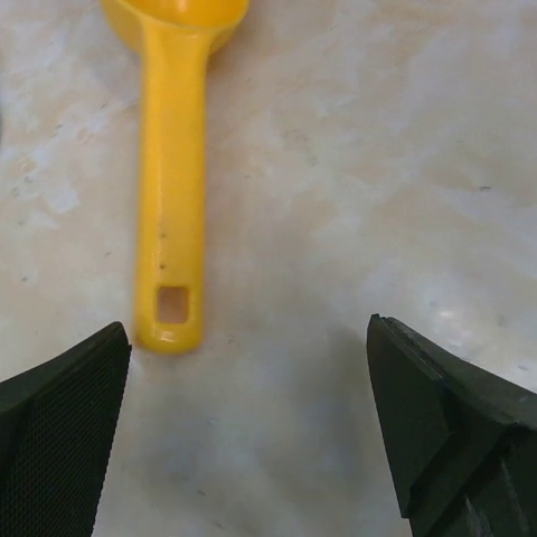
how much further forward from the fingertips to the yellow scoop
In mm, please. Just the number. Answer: 96
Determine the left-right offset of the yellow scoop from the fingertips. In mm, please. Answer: 29 left
